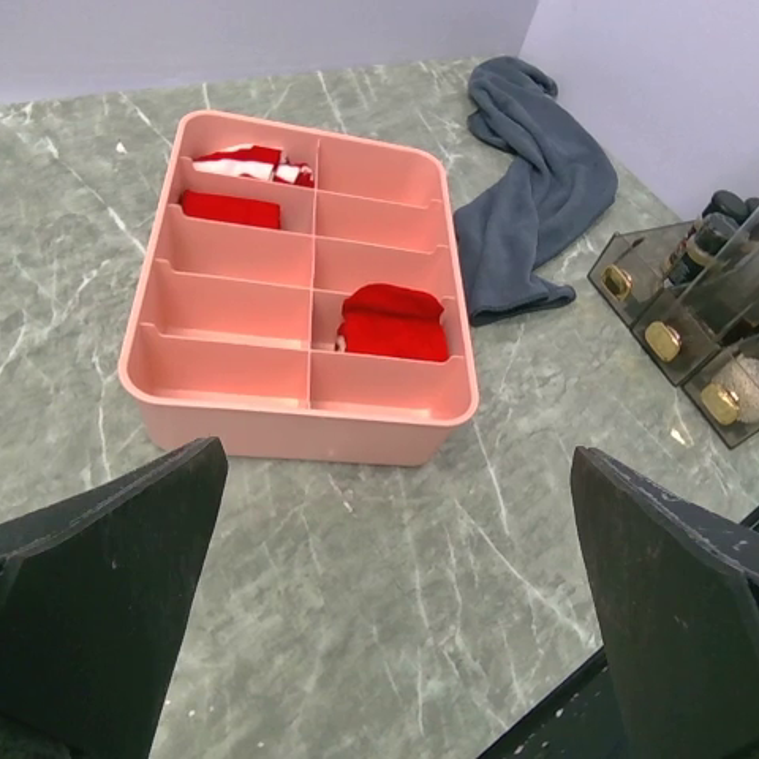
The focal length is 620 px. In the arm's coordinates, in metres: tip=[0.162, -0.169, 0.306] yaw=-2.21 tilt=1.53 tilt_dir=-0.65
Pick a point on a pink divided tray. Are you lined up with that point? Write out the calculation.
Pink divided tray: pixel (231, 359)
Spot straight below the gripper: (274, 691)
Gap right in the image ≈ -0.067 m
Gap up in the image ≈ 0.203 m
Image right, in the arm's axes = (cos(yaw), sin(yaw)) = (cos(-2.21), sin(-2.21)) = (-0.597, -0.803)
Image up, in the arm's axes = (-sin(yaw), cos(yaw)) = (0.803, -0.597)
Move = gap right · image right + gap up · image up = -0.067 · (-0.597, -0.803) + 0.203 · (0.803, -0.597) = (0.203, -0.067) m
Goal = tip + move = (0.162, -0.169) + (0.203, -0.067) = (0.365, -0.236) m
Length of the move = √(0.203² + (-0.067)²) = 0.214 m
Lined up (within 0.02 m)? 0.214 ≥ 0.02, so no
